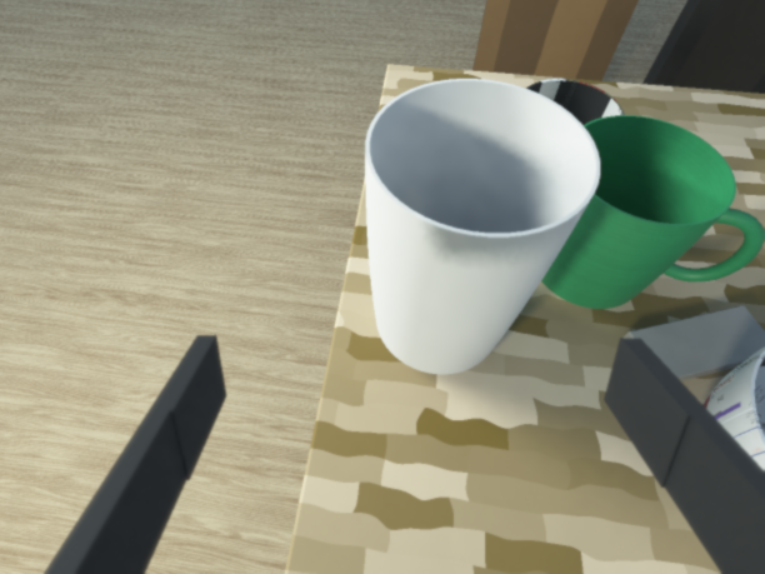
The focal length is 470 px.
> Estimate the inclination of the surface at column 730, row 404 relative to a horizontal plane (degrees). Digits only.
88
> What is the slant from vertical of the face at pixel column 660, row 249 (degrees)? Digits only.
1
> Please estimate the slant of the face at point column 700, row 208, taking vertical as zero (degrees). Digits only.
1
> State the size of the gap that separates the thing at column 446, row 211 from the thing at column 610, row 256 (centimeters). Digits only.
3
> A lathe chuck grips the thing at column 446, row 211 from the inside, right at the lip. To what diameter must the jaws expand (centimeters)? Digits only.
10
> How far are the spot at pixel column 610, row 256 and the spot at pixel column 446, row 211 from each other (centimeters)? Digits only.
11
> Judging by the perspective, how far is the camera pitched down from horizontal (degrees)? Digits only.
57
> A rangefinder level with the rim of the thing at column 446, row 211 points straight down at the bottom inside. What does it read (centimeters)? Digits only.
15
